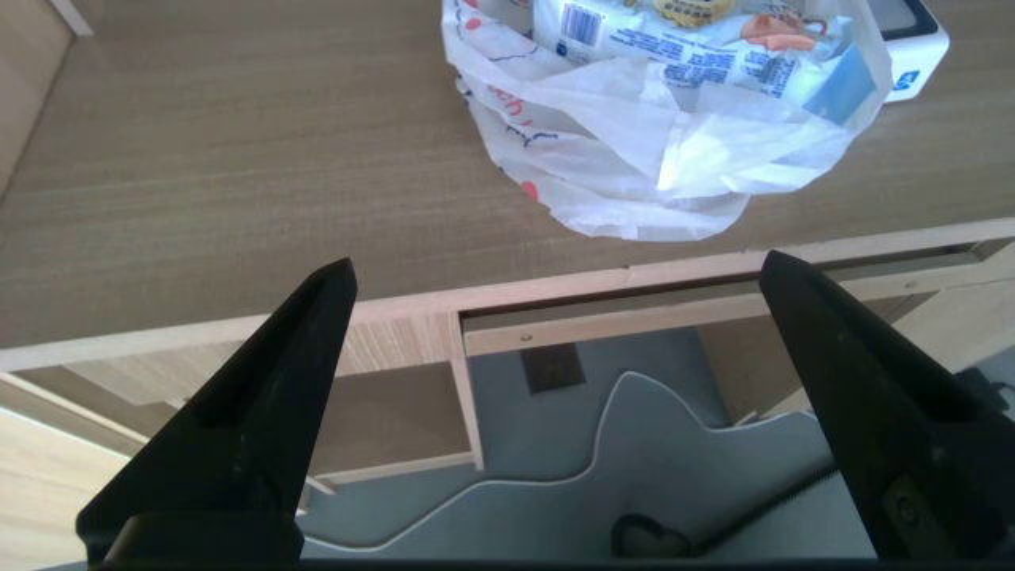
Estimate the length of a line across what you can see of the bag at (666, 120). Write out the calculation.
True size ≈ 26.1 cm
Opposite edges: (476, 120), (871, 120)
Apparent size = 871 - 476 = 395 px
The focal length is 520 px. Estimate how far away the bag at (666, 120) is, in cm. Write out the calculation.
Distance from the camera = focal length · true size / apparent size = 520 · 26.1 / 395 = 34.4 cm
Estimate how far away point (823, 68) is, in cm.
33.2
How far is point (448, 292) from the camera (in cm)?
34.7
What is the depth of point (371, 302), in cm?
34.1
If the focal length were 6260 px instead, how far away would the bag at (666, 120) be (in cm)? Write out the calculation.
Distance from the camera = focal length · true size / apparent size = 6260 · 26.1 / 395 = 413.6 cm
